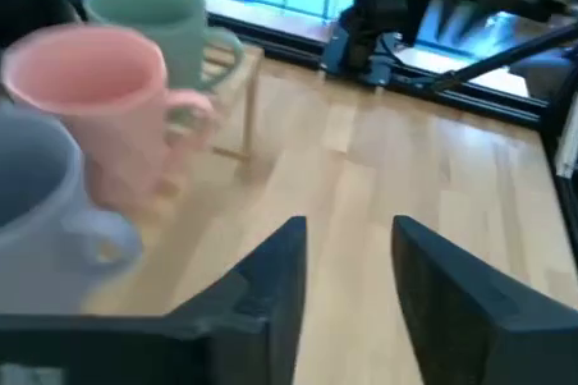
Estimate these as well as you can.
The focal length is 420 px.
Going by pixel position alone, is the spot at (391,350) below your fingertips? Yes
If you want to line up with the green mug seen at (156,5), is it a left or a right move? Left
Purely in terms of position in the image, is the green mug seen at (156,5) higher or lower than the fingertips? Higher
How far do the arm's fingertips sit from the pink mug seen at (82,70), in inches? About 9.4 inches
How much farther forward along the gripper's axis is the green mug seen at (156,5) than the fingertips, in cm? About 26.3 centimeters
